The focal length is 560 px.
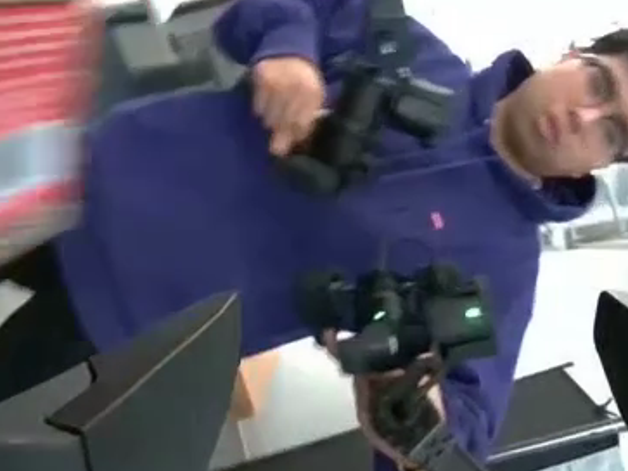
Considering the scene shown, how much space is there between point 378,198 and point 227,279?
8.37 inches

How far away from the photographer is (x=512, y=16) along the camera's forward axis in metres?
2.742

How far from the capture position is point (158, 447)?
7.7 centimetres

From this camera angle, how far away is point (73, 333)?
837 millimetres

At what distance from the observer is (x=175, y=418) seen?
0.268 ft

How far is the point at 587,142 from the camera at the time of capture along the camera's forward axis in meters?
0.586

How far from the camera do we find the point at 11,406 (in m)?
0.068

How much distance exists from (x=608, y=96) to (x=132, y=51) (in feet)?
4.488

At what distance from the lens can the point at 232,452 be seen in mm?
2824

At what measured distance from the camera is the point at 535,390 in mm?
2115

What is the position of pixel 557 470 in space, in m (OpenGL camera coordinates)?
(0.848, -0.816, -1.889)

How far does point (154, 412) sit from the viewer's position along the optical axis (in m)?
0.075

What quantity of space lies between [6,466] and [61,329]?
0.861 meters

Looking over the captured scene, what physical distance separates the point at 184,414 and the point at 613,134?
61.0cm

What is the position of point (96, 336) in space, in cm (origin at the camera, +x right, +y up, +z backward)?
(-29.0, -13.5, -79.2)

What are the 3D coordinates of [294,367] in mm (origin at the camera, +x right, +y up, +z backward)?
(-85, -646, -2794)
